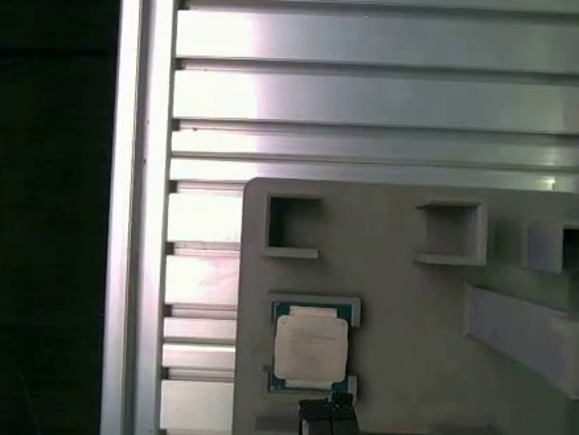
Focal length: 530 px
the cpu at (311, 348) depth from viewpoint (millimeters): 313
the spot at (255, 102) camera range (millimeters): 340
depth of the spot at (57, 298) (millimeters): 1185
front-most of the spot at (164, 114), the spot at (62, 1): spot at (164, 114)
